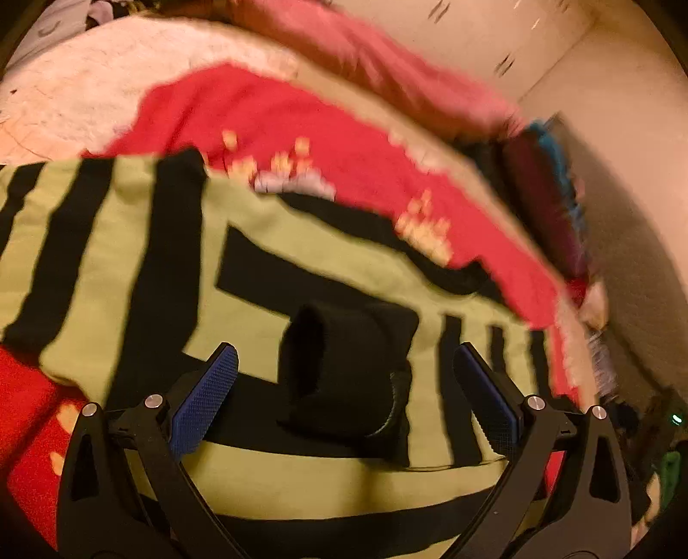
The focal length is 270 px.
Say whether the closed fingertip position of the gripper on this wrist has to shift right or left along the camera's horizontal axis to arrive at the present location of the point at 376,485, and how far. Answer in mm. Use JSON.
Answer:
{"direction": "right", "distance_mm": 21}

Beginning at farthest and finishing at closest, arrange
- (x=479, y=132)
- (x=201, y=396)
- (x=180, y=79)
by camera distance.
1. (x=479, y=132)
2. (x=180, y=79)
3. (x=201, y=396)

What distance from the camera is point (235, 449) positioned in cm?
10.4

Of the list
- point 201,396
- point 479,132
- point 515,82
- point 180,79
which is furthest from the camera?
point 515,82

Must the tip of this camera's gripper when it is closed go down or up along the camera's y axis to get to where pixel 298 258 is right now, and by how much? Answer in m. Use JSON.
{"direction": "up", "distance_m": 0.046}

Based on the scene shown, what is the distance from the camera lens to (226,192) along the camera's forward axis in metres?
0.156

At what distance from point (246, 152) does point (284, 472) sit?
0.250 meters

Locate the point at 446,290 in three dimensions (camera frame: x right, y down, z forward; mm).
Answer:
(105, 17, 254)

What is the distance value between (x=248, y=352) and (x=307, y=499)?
0.092 m

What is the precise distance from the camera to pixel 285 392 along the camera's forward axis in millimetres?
134

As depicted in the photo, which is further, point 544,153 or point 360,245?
point 544,153

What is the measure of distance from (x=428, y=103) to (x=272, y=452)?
71.6cm

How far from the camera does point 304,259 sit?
186 mm

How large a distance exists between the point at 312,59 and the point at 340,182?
1.636 ft

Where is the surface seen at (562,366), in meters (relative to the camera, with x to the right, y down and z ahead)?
(0.429, 0.181, 0.363)

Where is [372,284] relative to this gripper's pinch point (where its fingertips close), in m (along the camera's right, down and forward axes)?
(0.023, -0.027, 0.078)

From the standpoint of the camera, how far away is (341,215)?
225mm

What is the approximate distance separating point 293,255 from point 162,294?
92mm

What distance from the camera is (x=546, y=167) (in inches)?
18.98

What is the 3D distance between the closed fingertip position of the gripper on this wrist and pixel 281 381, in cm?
4.3

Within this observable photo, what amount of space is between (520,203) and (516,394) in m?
0.725

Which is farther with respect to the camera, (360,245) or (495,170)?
(495,170)

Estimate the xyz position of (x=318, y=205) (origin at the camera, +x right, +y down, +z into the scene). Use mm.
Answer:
(-21, -58, 218)

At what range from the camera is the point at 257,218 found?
0.174 meters

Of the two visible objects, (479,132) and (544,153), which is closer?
(544,153)

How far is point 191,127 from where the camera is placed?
0.182 metres

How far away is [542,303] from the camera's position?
427 mm
